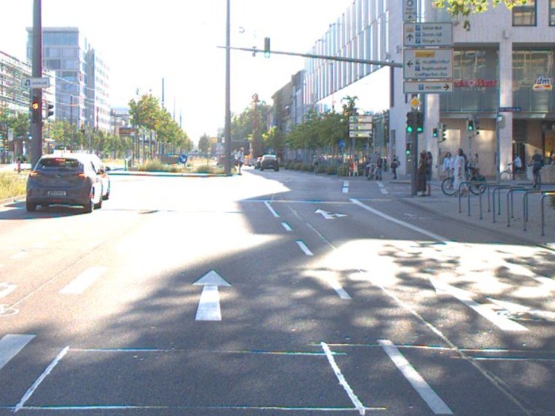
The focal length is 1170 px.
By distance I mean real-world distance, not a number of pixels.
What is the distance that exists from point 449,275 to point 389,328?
19.7ft

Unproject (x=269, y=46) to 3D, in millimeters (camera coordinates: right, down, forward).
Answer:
(-354, -6240, 47473)

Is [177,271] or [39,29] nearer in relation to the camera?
[177,271]

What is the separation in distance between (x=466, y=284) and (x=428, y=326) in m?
4.36

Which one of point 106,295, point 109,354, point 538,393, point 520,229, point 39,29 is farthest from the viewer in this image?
point 39,29

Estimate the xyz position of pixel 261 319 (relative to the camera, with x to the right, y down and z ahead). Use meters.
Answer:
(-0.16, 1.03, 11.41)

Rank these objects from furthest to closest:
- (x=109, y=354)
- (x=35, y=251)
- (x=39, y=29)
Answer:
(x=39, y=29)
(x=35, y=251)
(x=109, y=354)

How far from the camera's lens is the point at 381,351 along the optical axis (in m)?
9.71

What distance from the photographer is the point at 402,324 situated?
445 inches

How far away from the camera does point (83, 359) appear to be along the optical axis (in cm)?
903

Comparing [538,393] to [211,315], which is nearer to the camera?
[538,393]

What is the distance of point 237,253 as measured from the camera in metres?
18.9

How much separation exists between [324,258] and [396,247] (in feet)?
10.8

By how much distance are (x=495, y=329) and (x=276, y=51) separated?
37683 millimetres

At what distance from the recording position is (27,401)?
759 centimetres

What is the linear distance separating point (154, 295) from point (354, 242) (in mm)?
9749

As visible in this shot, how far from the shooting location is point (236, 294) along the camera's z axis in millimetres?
13324

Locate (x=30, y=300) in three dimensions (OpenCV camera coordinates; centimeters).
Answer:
(-264, 94, 1252)

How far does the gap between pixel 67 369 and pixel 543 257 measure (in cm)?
1326

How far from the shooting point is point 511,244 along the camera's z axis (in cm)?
2317

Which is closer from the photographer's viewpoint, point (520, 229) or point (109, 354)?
point (109, 354)

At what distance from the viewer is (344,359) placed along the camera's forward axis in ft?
30.9

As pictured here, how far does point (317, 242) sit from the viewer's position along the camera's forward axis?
72.2 ft
